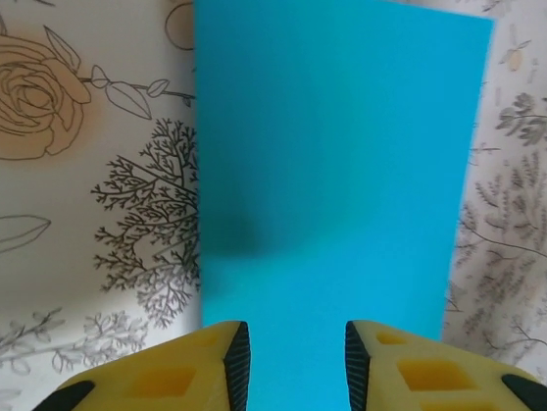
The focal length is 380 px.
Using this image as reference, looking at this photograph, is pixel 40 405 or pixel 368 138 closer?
pixel 40 405

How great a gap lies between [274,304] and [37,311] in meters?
0.064

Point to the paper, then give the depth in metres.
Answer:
[336, 157], 0.114 metres

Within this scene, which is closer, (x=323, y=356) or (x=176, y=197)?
(x=176, y=197)

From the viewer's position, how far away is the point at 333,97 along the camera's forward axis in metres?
0.108

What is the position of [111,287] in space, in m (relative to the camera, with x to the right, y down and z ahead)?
(-0.043, 0.022, 0.103)

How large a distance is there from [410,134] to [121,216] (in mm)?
89

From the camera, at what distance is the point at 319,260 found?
121 millimetres

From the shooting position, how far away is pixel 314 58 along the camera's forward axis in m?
0.103

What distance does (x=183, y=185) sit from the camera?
4.18 inches

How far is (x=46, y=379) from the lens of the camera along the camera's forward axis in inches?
3.98

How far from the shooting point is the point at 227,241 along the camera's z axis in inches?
4.37

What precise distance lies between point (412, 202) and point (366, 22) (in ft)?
0.195

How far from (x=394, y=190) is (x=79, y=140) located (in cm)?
9.2

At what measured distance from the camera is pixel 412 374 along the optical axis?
6.9 cm

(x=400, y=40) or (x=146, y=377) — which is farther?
(x=400, y=40)

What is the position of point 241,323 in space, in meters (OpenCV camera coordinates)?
(-0.007, 0.027, 0.088)

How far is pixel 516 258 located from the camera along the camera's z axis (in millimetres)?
214
